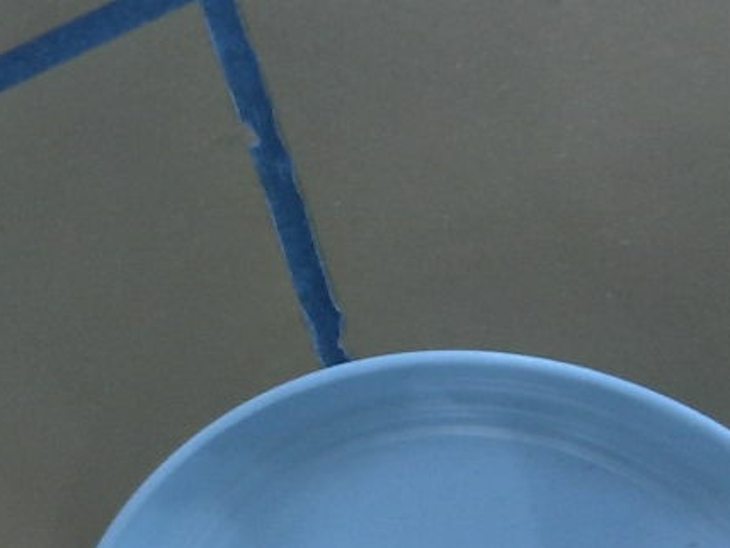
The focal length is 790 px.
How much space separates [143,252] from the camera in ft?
0.690

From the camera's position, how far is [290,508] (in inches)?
7.47

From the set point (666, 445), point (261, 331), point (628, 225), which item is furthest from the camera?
point (261, 331)

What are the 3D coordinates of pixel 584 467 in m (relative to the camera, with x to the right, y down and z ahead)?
(0.050, 0.044, 0.175)

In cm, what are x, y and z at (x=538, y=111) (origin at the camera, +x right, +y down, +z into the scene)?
(4.1, -3.8, 18.8)

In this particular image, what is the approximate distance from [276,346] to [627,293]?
0.285 feet

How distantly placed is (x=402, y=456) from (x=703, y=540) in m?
0.069

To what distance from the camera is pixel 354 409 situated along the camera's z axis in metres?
0.176

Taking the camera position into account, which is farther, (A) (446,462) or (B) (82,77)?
(B) (82,77)

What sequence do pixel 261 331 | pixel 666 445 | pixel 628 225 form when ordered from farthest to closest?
1. pixel 261 331
2. pixel 628 225
3. pixel 666 445

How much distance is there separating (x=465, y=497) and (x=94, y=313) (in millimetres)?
110

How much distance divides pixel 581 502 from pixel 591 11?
114 mm

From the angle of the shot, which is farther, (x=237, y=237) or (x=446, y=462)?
(x=237, y=237)

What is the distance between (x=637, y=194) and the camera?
182mm

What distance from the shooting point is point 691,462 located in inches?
6.30

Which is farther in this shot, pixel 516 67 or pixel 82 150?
pixel 82 150

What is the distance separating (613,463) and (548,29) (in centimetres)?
10.2

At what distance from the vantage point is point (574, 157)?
7.30 inches

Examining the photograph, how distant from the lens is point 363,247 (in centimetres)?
19.7

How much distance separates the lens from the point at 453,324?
19.1cm

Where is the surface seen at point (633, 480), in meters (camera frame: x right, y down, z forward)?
(0.060, 0.046, 0.173)

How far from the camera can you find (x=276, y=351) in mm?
201

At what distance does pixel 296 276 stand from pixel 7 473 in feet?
0.329
